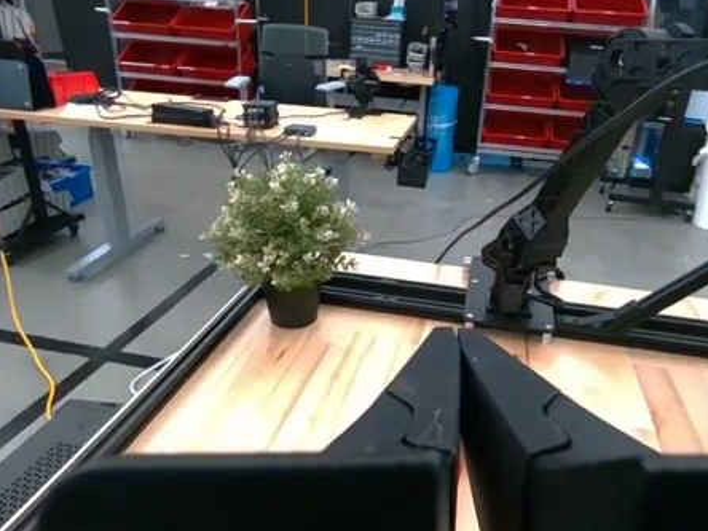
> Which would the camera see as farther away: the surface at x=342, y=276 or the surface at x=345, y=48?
The surface at x=345, y=48
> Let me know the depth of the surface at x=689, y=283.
About 61 cm
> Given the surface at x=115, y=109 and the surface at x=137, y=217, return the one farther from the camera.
The surface at x=137, y=217
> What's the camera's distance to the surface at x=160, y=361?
About 207 cm
